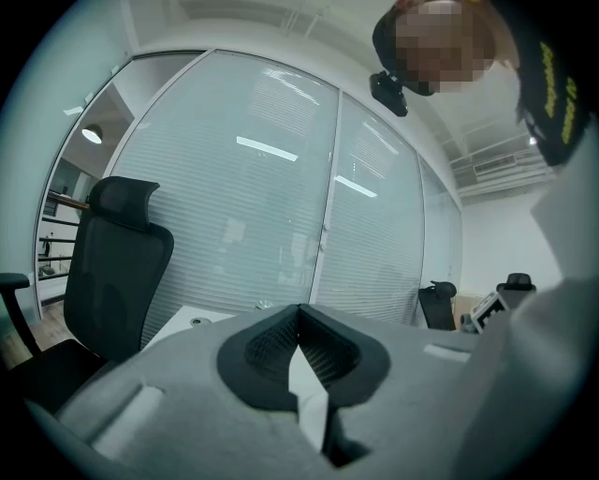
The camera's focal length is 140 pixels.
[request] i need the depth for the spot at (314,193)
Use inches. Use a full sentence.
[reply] The distance from the camera to the spot at (314,193) is 26.5 in.
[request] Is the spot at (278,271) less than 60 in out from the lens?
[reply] yes
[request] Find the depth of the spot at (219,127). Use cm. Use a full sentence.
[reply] The z-distance from the camera to the spot at (219,127) is 51.6 cm.
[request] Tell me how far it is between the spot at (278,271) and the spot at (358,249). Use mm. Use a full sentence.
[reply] Measured point to point, the spot at (278,271) and the spot at (358,249) are 456 mm apart.
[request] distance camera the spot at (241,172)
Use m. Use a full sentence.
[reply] The camera is separated from the spot at (241,172) by 0.554 m.
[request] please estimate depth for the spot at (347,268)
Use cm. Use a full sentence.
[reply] Along the camera's viewing axis, the spot at (347,268) is 71.8 cm out.
